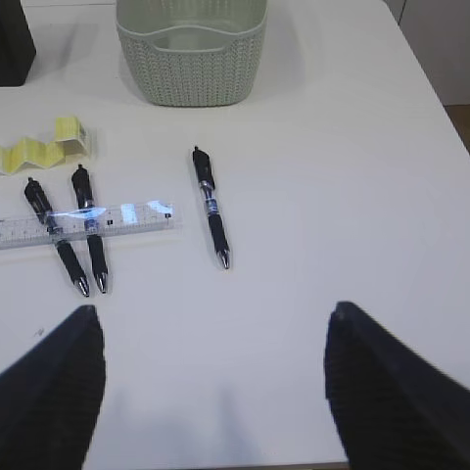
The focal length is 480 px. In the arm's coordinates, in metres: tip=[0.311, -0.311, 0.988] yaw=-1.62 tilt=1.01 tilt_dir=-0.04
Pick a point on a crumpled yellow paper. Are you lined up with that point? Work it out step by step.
Crumpled yellow paper: at (33, 149)
Where the gripper would land if lowered vertically: (210, 449)
Gap right in the image ≈ -0.171 m
Gap up in the image ≈ 0.275 m
Image right, in the arm's axes = (cos(yaw), sin(yaw)) = (cos(-1.62), sin(-1.62)) = (-0.049, -0.999)
Image up, in the arm's axes = (-sin(yaw), cos(yaw)) = (0.999, -0.049)
Move = gap right × image right + gap up × image up = -0.171 × (-0.049, -0.999) + 0.275 × (0.999, -0.049) = (0.283, 0.157) m
Goal = tip + move = (0.311, -0.311) + (0.283, 0.157) = (0.594, -0.154) m
Distance to move = √(0.283² + 0.157²) = 0.324 m
Lined up (within 0.02 m)? 0.324 ≥ 0.02, so no
